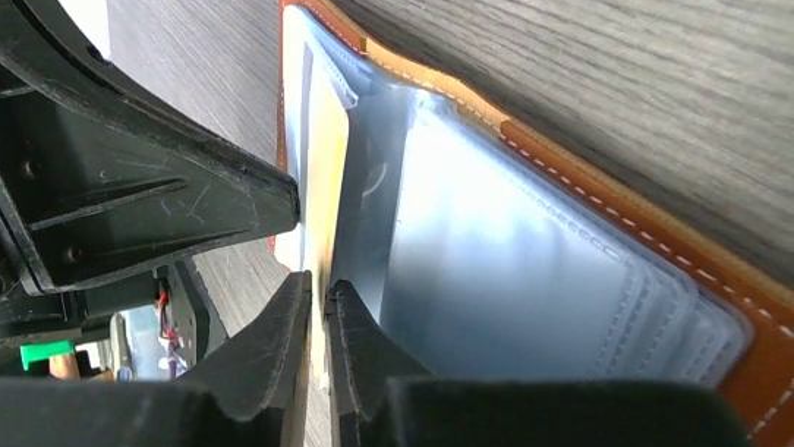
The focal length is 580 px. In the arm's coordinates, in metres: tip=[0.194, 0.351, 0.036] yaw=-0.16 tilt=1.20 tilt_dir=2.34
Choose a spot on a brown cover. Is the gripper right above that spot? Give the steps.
Brown cover: at (759, 384)
Where the gripper would land: (324, 287)
Gap right in the image ~ 0.093 m
Gap up in the image ~ 0.019 m, ignoring height (the point only appears below the landing spot because of the viewpoint)
Image right, in the arm's axes = (cos(yaw), sin(yaw)) = (cos(-0.16), sin(-0.16)) = (0.987, -0.159)
Image up, in the arm's axes = (-sin(yaw), cos(yaw)) = (0.159, 0.987)
Move = gap right * image right + gap up * image up = 0.093 * (0.987, -0.159) + 0.019 * (0.159, 0.987) = (0.095, 0.004) m
Goal = tip + move = (0.194, 0.351) + (0.095, 0.004) = (0.289, 0.355) m
Length of the move = sqrt(0.095**2 + 0.004**2) = 0.095 m
Lined up (within 0.02 m)? 0.095 >= 0.02, so no
